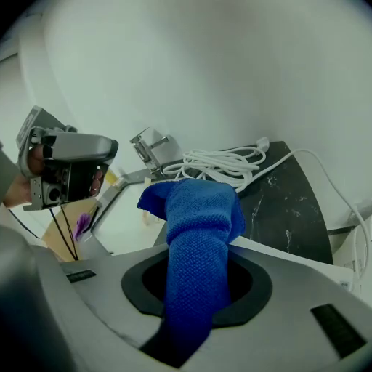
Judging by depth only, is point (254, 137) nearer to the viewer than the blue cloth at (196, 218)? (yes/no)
no
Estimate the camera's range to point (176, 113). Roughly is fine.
Approximately 36 cm.
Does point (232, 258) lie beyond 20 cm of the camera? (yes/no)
no
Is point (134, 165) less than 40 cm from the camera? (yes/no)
no
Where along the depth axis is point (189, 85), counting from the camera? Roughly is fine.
27 cm or so.
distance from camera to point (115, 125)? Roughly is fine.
Somewhere near 49 cm.
